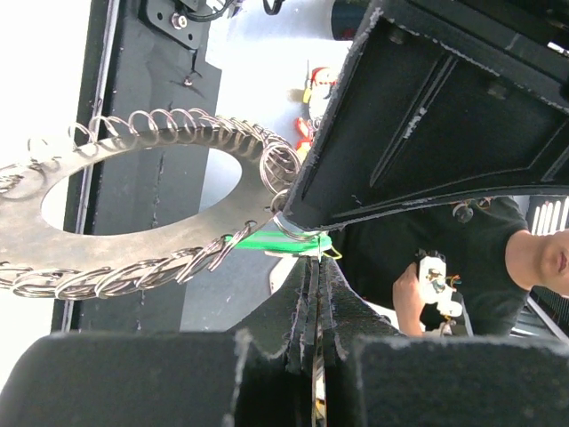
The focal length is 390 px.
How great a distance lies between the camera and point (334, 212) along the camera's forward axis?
0.459 feet

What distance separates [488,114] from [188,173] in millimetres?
364

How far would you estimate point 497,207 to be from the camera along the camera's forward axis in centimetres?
106.0

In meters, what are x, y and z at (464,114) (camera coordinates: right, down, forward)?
(0.050, -0.028, 0.103)

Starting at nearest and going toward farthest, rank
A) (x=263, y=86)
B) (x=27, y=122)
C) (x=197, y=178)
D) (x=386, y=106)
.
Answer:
(x=386, y=106)
(x=27, y=122)
(x=197, y=178)
(x=263, y=86)

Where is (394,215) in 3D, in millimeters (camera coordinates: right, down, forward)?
(317, 6, 1088)

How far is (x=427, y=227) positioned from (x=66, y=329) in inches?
36.79

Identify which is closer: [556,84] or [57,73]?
[556,84]

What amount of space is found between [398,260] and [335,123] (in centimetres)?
99.6

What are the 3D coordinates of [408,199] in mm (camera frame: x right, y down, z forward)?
(41, -5, 124)

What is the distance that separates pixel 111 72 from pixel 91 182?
0.301ft

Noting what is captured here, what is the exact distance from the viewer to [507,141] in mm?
103

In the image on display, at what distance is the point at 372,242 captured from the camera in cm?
108.6

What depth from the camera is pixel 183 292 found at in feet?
1.489

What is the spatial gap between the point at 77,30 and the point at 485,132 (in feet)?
0.988

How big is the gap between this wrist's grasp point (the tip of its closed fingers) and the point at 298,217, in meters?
0.020

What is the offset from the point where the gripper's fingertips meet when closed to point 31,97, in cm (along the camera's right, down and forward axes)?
(-18.3, -9.8, 12.7)

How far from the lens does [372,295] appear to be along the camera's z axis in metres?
1.094

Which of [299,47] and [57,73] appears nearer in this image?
[57,73]

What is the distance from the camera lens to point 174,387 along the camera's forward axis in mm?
32

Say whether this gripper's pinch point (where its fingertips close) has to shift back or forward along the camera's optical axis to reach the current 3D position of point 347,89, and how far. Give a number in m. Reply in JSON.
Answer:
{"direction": "back", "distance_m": 0.038}

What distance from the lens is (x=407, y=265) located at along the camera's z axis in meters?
1.049

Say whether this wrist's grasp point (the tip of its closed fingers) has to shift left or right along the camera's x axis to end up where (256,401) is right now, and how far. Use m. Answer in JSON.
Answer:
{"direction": "left", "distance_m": 0.017}

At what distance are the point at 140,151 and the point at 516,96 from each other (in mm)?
334

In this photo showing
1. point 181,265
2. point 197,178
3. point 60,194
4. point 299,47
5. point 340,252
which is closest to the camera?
point 181,265

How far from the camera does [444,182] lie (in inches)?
4.61

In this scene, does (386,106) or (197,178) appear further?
(197,178)
